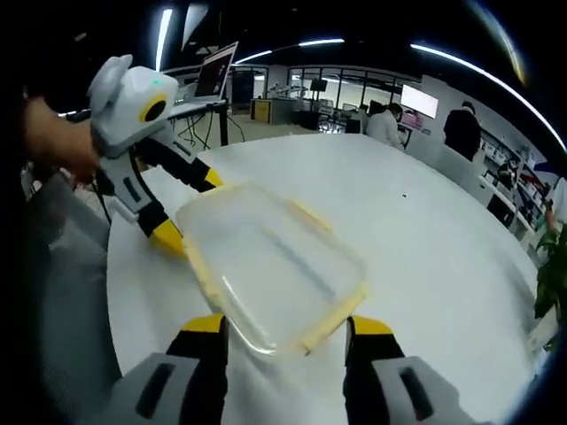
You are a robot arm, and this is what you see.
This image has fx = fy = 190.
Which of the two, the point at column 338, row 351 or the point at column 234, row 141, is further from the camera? point at column 234, row 141
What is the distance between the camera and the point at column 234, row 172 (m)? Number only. 0.40
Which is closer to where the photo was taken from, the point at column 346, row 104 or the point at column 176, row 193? point at column 176, row 193
